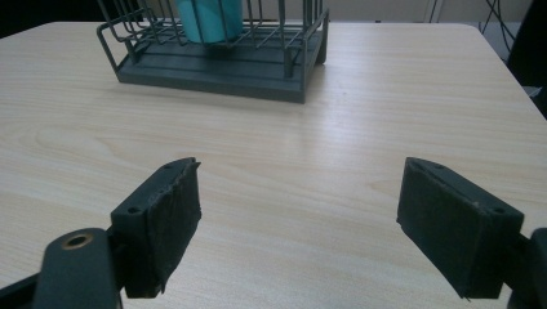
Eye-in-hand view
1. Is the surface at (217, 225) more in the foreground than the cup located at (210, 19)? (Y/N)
Y.
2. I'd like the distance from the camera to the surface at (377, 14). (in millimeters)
About 1475 mm.
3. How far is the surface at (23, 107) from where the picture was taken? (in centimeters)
About 30.9 cm.
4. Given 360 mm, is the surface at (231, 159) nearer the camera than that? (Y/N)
Y.
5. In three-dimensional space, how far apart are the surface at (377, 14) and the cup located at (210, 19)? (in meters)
About 1.494 m.
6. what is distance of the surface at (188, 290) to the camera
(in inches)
About 5.6 in.
